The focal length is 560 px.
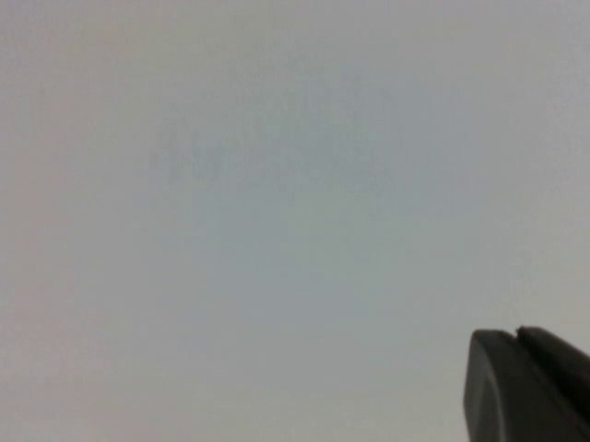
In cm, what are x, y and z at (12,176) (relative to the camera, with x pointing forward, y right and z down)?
(53.2, -26.7, -4.8)

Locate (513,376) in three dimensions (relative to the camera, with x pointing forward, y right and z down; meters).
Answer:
(0.090, 0.035, 0.024)

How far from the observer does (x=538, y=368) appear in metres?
0.093

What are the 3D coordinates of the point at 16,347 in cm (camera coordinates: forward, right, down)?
(57.0, -28.3, 12.2)

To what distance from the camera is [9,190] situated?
0.535 m

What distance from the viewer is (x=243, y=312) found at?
546 millimetres

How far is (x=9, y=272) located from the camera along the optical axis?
55.3 cm

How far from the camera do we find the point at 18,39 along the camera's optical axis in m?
0.505

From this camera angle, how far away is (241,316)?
54.7cm

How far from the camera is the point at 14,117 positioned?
1.706 ft

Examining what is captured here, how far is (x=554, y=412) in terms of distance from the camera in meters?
0.079

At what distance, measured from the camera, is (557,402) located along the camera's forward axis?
0.082 metres
